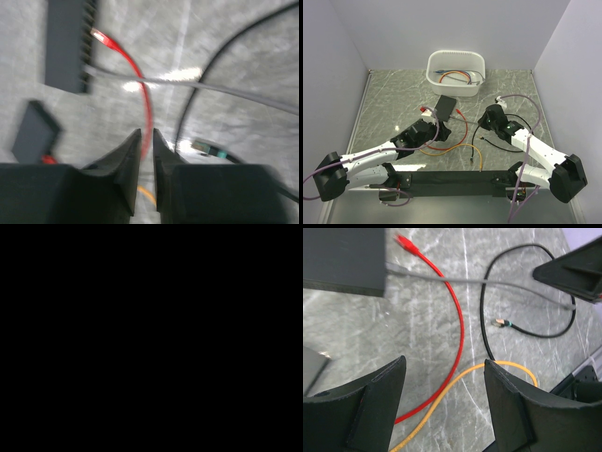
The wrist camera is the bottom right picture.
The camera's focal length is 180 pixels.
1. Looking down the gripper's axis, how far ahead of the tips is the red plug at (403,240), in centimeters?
21.5
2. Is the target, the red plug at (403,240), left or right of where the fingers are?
left
